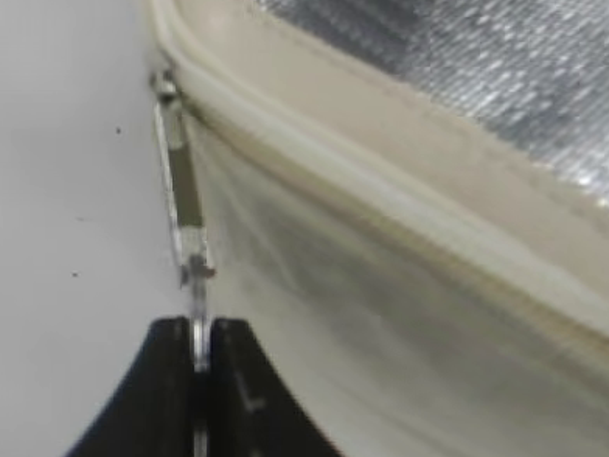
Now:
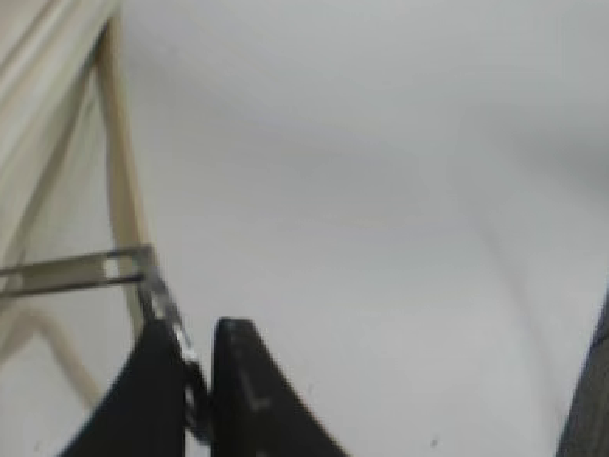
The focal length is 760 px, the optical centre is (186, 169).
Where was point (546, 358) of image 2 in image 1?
out of view
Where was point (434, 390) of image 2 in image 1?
out of view
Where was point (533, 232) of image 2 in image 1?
out of view
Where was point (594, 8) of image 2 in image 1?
out of view
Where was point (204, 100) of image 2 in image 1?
out of view
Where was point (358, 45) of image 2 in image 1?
out of view
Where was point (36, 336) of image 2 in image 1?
out of view
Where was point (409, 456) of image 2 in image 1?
out of view
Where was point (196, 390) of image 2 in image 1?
on the gripper
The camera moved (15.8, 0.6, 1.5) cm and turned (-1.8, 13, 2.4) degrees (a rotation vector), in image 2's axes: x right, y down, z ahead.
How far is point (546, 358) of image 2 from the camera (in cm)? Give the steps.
In image 1: out of view, so can't triangulate
Depth by eye ≈ 23.7 cm
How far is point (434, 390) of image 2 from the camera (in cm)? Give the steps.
In image 1: out of view, so can't triangulate
Depth by eye ≈ 22.6 cm
